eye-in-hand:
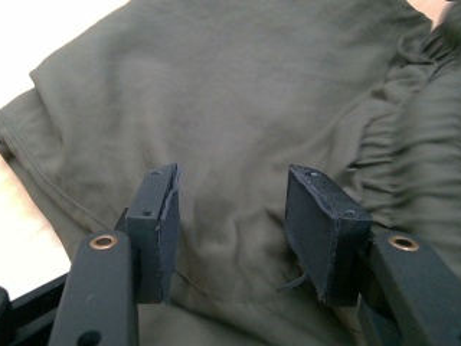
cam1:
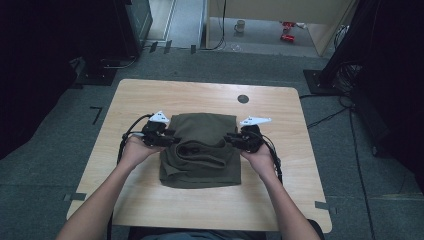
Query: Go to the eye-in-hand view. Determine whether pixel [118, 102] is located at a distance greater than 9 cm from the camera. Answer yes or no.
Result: yes
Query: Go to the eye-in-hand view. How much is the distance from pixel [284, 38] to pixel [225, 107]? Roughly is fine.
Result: 8 cm
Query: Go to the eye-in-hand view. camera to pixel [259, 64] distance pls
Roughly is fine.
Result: 20 cm
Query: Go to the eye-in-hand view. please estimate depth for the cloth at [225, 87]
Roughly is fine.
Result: 18 cm
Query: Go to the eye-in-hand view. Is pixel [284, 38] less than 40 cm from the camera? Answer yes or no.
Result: yes
